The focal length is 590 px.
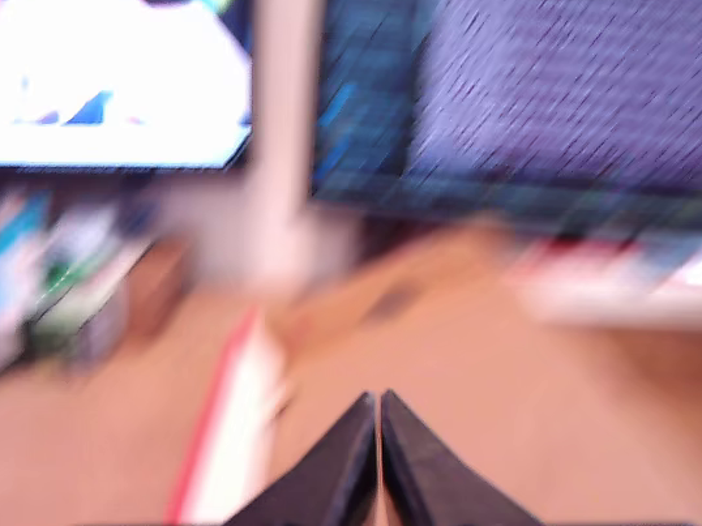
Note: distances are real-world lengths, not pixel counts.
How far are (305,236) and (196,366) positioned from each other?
19.4cm

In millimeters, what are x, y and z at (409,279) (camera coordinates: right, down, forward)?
(46, 13, 462)

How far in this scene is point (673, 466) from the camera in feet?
0.78

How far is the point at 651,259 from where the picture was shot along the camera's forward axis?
1.719ft

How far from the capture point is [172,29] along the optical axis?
48.4 cm

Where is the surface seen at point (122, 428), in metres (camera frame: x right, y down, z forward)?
(-0.157, 0.114, 0.407)

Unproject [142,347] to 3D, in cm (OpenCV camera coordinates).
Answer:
(-17.6, 7.2, 50.2)

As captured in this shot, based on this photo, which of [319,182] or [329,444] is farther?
[319,182]

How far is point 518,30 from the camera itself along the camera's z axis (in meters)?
0.46

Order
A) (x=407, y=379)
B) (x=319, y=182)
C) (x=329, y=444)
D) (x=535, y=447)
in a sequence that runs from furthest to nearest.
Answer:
(x=319, y=182), (x=407, y=379), (x=535, y=447), (x=329, y=444)

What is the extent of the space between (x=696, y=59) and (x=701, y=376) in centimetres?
26.3

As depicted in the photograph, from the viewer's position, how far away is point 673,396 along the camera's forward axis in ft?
1.63

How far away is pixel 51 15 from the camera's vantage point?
18.47 inches

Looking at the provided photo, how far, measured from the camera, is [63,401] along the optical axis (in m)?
0.43

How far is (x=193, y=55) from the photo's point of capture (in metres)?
0.49

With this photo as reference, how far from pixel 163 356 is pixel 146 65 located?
24.1cm

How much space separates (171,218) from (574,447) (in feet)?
1.54

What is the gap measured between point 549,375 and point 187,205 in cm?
42.2

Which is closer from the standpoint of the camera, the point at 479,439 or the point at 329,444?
the point at 329,444

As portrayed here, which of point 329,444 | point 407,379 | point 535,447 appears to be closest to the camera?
point 329,444

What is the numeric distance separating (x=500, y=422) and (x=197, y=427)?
219 mm

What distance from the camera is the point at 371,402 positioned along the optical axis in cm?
12.5

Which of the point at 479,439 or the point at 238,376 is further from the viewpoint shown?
the point at 238,376
